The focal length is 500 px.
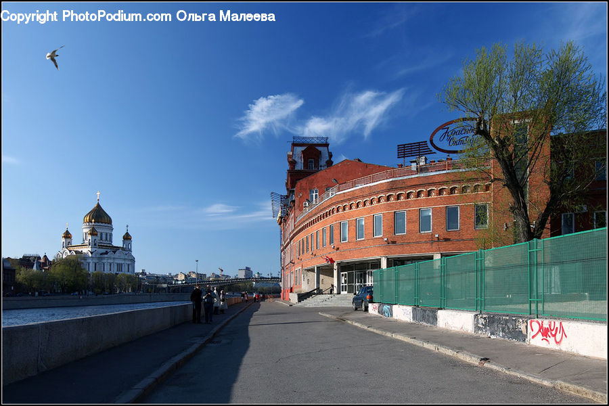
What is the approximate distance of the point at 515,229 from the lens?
2548 centimetres

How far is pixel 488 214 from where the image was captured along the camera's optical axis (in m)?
34.0

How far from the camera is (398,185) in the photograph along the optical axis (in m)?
40.6

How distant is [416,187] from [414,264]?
18860mm

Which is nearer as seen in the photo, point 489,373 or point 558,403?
point 558,403

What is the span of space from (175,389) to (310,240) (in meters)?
49.0

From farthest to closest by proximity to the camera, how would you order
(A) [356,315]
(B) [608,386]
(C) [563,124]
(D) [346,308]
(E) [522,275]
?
1. (D) [346,308]
2. (A) [356,315]
3. (C) [563,124]
4. (E) [522,275]
5. (B) [608,386]

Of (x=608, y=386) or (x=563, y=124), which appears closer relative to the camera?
(x=608, y=386)

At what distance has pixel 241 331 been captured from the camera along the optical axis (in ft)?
67.2

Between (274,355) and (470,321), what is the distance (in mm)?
6358

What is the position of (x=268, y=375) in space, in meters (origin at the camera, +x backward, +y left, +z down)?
(-9.18, 0.65, 3.14)

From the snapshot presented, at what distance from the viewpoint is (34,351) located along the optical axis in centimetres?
837

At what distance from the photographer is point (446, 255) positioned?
1515 inches

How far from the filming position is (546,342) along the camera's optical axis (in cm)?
1105

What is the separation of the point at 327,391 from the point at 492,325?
7.59m

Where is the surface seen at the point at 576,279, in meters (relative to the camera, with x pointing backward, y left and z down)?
(-10.59, -5.72, 1.62)

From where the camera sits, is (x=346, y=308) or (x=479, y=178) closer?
(x=479, y=178)

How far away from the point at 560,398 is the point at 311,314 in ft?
78.7

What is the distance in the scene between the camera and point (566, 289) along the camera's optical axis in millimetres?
10898

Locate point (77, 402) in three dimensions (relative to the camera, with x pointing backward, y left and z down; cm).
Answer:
(-677, 305, 269)

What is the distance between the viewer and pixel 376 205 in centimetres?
4219

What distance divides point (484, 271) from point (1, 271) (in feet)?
44.2

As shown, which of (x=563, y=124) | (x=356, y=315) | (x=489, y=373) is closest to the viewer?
(x=489, y=373)
